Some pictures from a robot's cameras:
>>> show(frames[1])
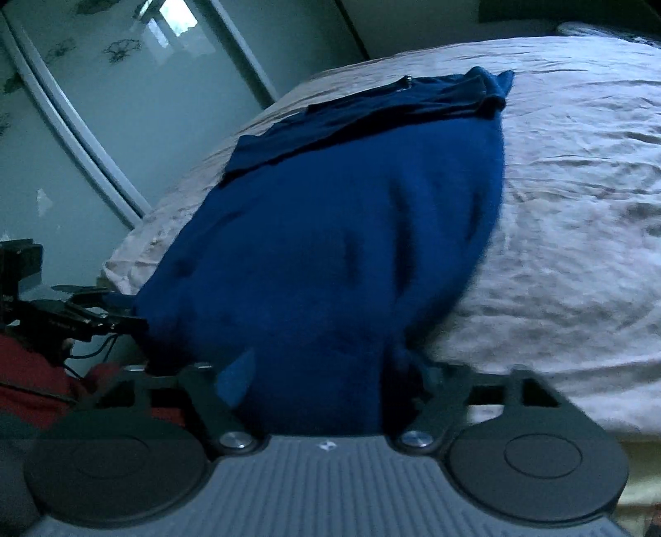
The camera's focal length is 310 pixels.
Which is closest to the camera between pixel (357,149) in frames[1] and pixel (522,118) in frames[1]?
pixel (522,118) in frames[1]
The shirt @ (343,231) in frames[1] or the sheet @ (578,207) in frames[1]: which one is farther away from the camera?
the shirt
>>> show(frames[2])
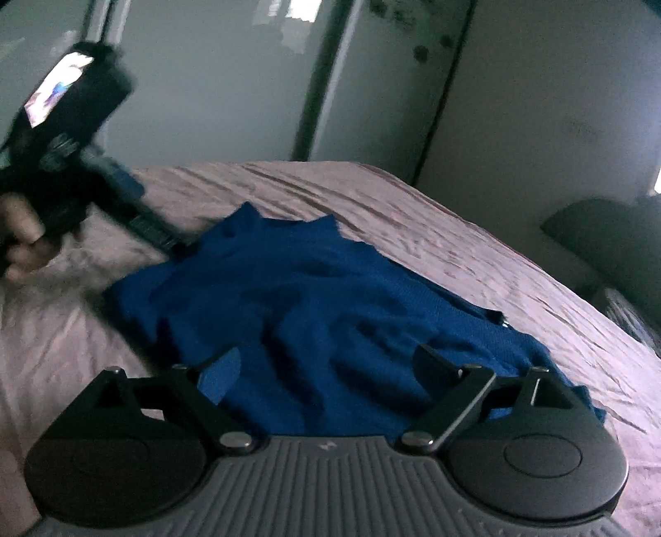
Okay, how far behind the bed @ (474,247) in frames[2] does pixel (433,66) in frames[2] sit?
approx. 24.0 inches
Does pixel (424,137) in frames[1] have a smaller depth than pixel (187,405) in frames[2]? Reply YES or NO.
NO
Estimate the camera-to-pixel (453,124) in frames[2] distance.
approx. 52.5 inches
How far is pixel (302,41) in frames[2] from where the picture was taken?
approx. 28.9 inches
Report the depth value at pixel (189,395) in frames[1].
approx. 2.8 inches
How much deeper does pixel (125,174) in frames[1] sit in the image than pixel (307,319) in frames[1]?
approx. 24.5 inches
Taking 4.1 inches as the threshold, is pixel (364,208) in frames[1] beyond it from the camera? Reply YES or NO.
YES
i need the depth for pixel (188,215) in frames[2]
approx. 13.2 inches
